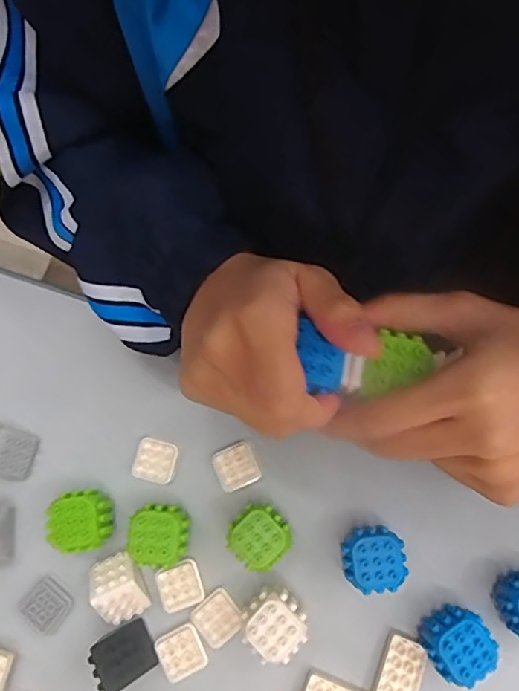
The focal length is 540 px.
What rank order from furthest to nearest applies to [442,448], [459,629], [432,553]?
[432,553] > [459,629] > [442,448]

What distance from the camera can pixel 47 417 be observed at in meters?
0.382

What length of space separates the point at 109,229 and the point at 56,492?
18.6cm

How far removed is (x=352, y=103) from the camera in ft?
0.730

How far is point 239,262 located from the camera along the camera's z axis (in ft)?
0.907

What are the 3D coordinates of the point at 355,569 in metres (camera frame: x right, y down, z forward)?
(0.058, 0.135, 0.327)

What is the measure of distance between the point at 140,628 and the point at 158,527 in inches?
2.80

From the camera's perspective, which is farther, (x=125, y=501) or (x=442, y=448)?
(x=125, y=501)

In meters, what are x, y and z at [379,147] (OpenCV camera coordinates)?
(0.051, -0.084, 0.230)

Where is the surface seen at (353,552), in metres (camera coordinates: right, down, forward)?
(0.057, 0.126, 0.330)

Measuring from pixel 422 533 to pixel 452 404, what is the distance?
179mm

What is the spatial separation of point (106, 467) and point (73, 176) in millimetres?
194

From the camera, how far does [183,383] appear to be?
262 millimetres

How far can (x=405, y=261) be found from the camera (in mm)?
259

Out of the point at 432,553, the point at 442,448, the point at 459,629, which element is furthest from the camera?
the point at 432,553

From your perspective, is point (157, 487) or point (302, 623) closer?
point (302, 623)

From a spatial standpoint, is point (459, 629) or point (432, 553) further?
point (432, 553)

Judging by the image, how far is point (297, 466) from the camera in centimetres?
36.9

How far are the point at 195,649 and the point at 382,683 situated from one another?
0.385ft

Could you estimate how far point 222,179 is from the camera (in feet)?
0.965

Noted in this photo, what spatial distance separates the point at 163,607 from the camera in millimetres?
349

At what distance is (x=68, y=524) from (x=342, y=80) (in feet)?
0.946

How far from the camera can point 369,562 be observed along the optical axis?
1.068 feet
